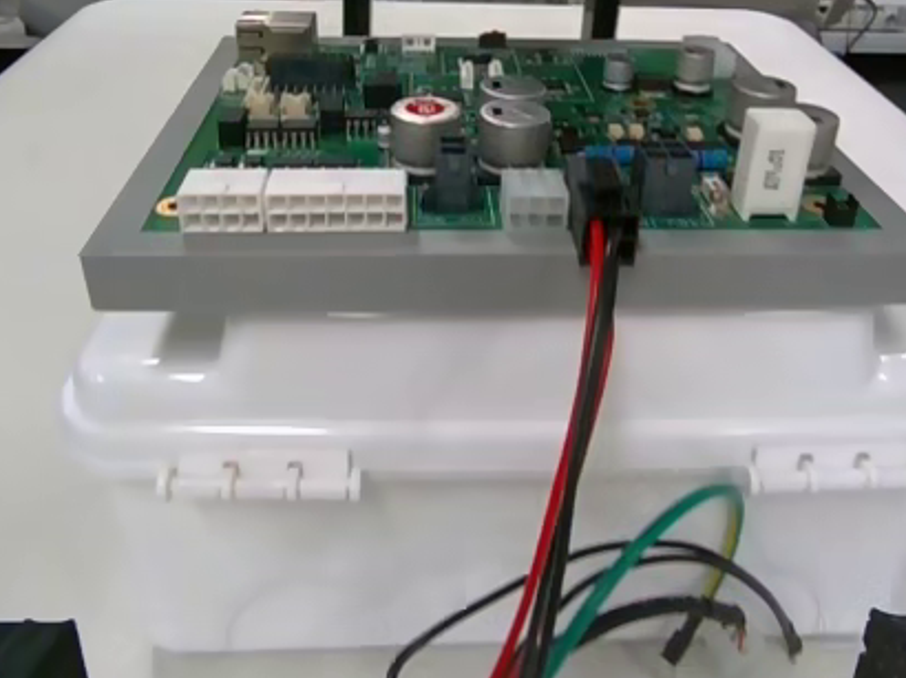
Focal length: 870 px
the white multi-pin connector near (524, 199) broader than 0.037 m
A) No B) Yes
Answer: A) No
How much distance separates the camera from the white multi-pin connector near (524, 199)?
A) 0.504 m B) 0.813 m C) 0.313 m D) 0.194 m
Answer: D) 0.194 m
